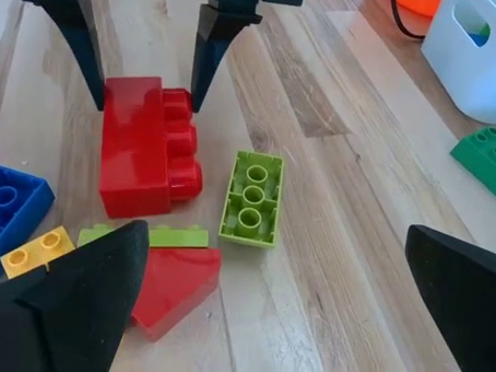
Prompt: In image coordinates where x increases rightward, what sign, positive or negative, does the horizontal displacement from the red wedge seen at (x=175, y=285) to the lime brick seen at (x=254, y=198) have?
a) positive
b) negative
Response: a)

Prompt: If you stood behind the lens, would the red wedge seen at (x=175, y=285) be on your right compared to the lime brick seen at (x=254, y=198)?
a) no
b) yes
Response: a)

